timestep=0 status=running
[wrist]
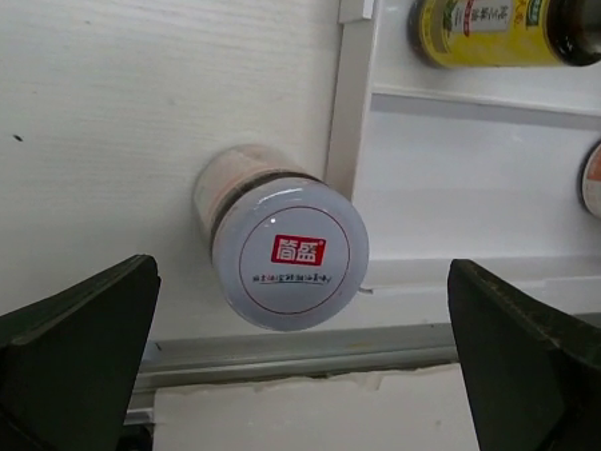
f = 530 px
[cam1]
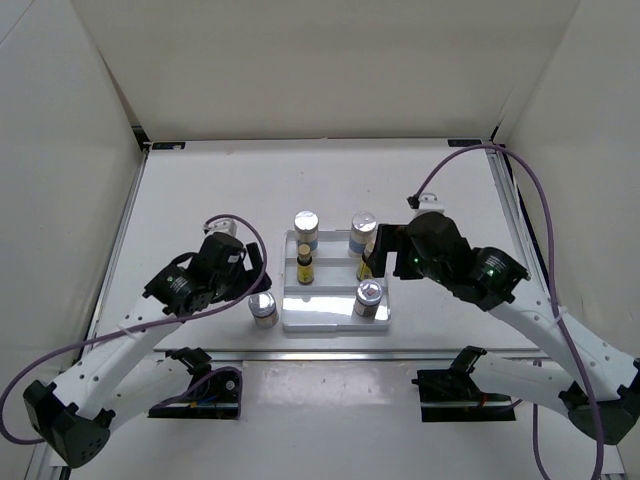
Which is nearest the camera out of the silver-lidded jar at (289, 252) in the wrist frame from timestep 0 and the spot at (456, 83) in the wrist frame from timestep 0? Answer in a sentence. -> The silver-lidded jar at (289, 252) in the wrist frame from timestep 0 is closer to the camera.
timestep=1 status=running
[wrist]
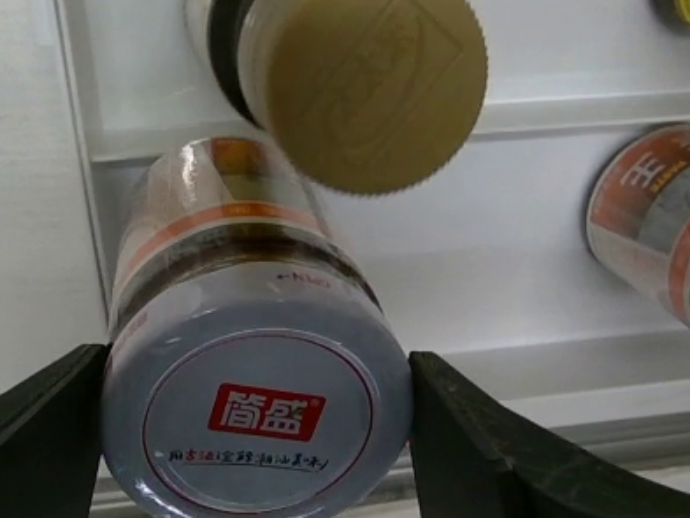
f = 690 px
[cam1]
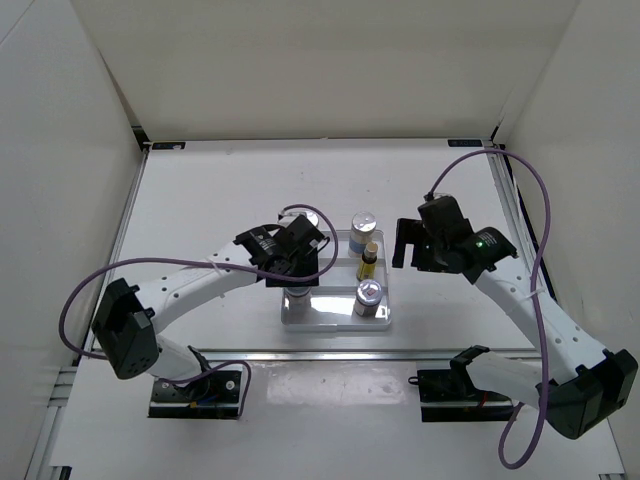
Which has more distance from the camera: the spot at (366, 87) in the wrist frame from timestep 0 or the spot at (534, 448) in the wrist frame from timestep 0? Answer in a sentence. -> That's the spot at (366, 87) in the wrist frame from timestep 0.
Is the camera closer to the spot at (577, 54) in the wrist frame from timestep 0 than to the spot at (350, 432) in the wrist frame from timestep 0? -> yep
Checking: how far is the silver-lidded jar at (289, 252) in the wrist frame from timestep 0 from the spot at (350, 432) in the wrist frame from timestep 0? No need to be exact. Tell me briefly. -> About 20cm, straight-line.
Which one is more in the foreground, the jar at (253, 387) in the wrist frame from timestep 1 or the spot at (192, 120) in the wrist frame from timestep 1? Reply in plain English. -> The jar at (253, 387) in the wrist frame from timestep 1, it seems.
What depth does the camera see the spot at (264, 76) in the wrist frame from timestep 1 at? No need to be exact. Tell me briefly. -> Roughly 8cm.
